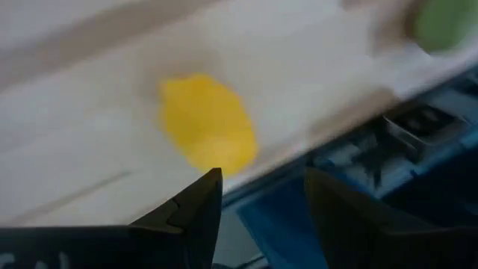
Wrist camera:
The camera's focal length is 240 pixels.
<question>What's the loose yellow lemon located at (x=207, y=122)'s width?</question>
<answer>My estimate is 4.0 centimeters.</answer>
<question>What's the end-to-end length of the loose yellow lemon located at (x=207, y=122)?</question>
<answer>Roughly 5.9 centimeters at its longest.</answer>
